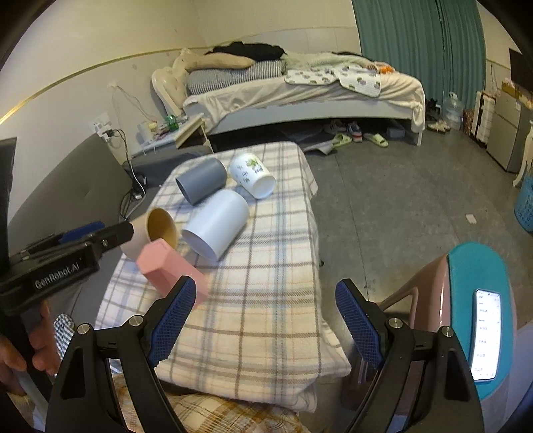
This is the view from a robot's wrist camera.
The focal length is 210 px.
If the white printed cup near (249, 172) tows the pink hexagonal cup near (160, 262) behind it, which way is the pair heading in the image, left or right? right
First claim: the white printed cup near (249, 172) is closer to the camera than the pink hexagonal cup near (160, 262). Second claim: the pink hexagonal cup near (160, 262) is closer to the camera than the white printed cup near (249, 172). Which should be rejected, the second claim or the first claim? the first claim
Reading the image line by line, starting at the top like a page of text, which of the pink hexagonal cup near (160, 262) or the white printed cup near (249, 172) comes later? the pink hexagonal cup
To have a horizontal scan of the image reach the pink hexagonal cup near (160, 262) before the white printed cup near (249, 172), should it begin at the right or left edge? left
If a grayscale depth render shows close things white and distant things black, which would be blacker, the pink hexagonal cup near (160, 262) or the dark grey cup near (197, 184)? the dark grey cup
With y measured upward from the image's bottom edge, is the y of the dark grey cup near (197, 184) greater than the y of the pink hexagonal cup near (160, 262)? yes
